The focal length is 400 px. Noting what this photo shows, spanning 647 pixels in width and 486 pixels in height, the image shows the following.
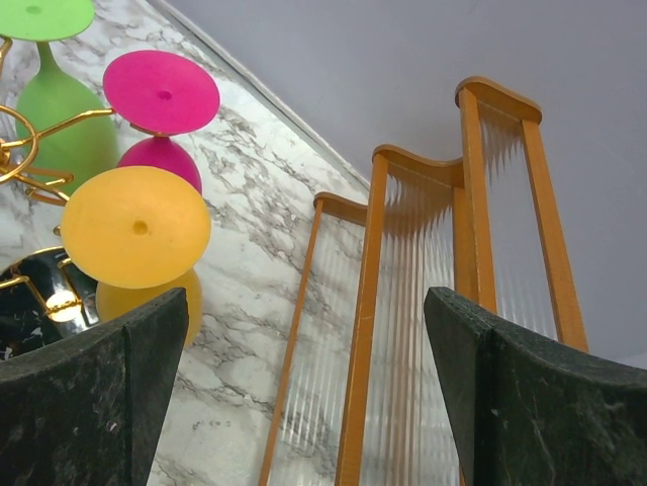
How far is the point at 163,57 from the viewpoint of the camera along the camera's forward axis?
0.934 ft

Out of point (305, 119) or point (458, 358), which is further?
point (305, 119)

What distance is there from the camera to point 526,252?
381 mm

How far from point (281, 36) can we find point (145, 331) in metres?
0.697

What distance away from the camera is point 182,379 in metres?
0.470

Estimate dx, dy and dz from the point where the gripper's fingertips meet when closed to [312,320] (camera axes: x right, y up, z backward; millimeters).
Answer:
(-11, -89, -416)

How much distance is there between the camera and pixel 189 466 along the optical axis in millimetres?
430

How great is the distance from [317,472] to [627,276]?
509mm

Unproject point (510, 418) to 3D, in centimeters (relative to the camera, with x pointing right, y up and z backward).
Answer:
(4.0, -3.8, -8.5)

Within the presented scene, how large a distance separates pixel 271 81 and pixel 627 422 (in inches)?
31.45

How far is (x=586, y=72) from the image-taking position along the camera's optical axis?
0.463 m

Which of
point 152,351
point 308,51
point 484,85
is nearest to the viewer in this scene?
point 152,351

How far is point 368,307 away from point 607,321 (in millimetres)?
459

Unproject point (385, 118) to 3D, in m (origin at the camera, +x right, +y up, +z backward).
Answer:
(0.100, 0.209, -0.660)

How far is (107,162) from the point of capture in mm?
377

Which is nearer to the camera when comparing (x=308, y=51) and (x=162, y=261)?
(x=162, y=261)

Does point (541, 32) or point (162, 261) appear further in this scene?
point (541, 32)

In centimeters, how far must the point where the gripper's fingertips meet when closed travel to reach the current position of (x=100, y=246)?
12.4

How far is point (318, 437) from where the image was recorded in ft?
1.610

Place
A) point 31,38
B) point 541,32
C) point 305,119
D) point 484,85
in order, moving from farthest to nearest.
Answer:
1. point 305,119
2. point 541,32
3. point 484,85
4. point 31,38

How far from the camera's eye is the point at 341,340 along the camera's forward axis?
56.5 centimetres

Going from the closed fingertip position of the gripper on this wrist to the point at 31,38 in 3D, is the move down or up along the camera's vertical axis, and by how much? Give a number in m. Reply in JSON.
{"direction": "up", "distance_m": 0.151}

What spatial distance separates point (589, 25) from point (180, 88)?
44.8 centimetres

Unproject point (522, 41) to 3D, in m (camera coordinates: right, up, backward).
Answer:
(0.242, 0.250, -0.483)

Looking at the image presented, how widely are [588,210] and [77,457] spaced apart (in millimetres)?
636

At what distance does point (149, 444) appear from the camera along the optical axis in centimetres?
11.4

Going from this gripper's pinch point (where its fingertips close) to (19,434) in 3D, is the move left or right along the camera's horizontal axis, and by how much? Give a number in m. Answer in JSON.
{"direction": "left", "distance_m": 0.044}
